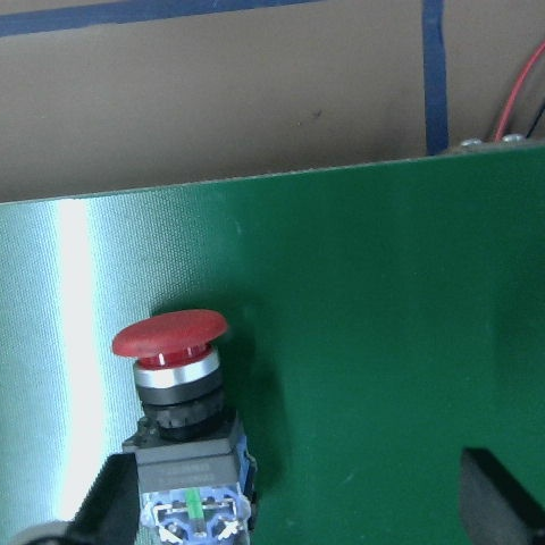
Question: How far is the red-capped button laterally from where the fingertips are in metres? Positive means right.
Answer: -0.040

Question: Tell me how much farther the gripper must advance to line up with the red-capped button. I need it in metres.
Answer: 0.017

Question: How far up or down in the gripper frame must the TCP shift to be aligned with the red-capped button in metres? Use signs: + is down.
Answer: -0.034

